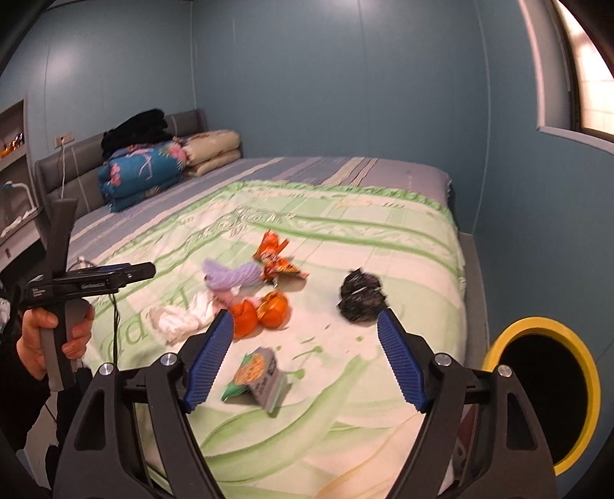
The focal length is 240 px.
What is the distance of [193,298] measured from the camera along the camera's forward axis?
427mm

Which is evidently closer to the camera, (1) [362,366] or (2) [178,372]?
(2) [178,372]

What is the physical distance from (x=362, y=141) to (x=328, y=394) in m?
1.675

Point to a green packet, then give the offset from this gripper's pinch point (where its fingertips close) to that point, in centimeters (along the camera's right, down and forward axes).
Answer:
(255, 374), offset (-5.7, 10.4, 10.3)

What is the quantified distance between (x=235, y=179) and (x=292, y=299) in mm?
1191

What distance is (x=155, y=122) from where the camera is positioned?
1.269 metres

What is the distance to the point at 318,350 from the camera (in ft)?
0.985

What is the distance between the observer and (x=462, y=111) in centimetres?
108.8

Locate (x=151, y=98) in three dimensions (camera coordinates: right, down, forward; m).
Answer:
(-1.511, -1.476, 1.575)

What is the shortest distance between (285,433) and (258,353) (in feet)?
0.342

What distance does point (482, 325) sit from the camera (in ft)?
2.664

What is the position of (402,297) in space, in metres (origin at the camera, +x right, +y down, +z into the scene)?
(0.157, 0.079, 0.355)

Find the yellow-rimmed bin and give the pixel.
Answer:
(541,395)

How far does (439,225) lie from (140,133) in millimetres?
1802

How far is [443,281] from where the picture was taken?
38.7 centimetres

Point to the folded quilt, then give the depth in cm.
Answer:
(142, 169), 117.8 cm

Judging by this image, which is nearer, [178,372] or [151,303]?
[178,372]

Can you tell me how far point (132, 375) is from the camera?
61 mm

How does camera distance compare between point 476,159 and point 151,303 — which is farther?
point 476,159

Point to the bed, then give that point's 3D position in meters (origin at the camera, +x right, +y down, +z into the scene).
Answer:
(384,246), at (0.169, -0.006, 0.489)

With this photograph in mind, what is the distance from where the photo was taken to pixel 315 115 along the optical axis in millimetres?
1616
